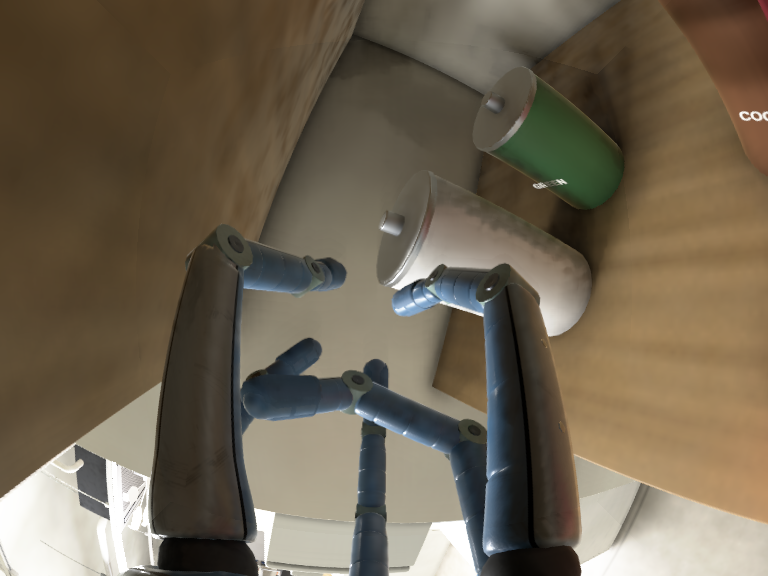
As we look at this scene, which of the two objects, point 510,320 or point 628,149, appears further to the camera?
point 628,149

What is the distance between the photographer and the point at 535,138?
0.663 ft

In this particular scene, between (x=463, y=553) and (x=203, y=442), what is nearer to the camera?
(x=203, y=442)

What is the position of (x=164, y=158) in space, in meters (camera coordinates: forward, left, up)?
(0.083, 0.074, 0.044)

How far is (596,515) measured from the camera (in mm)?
839

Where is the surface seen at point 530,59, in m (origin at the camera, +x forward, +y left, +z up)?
(0.388, -0.243, 0.379)

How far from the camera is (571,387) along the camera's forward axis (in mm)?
225

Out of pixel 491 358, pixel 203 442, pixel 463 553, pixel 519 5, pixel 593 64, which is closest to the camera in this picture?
pixel 203 442

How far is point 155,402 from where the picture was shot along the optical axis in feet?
1.074

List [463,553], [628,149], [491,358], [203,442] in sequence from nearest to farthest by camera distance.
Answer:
[203,442] → [491,358] → [628,149] → [463,553]

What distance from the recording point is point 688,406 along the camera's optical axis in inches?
4.84

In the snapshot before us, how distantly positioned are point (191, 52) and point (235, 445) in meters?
0.107

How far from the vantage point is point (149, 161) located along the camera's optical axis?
74 mm

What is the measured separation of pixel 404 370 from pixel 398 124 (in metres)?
0.376

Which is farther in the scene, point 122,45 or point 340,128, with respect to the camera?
point 340,128

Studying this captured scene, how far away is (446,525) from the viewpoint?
3.732 feet

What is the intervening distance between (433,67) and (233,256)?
58.7cm

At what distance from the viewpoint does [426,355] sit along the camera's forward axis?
0.449m

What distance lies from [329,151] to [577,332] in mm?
384

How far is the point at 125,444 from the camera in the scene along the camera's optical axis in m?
0.304

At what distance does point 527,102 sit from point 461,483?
0.766 feet

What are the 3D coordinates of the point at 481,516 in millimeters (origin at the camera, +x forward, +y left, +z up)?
(72, -28, -66)

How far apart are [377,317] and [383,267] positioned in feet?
0.652
